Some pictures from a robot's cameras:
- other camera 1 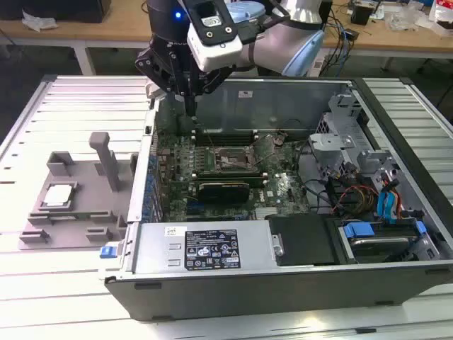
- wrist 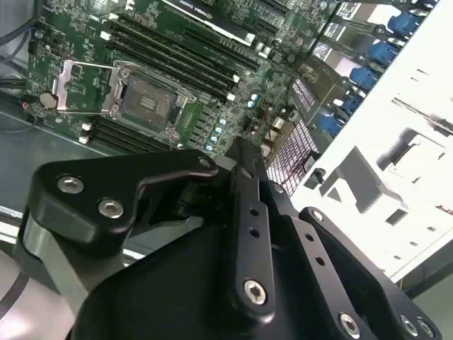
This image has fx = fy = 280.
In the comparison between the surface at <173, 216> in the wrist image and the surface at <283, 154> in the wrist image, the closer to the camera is the surface at <173, 216> in the wrist image.
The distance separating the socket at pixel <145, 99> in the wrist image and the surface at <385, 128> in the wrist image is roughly 30.9cm.
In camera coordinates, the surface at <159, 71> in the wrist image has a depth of 32.4cm.
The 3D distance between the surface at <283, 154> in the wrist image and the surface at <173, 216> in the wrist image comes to 22.9cm.
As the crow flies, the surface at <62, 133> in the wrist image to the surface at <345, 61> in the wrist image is 36.9cm.
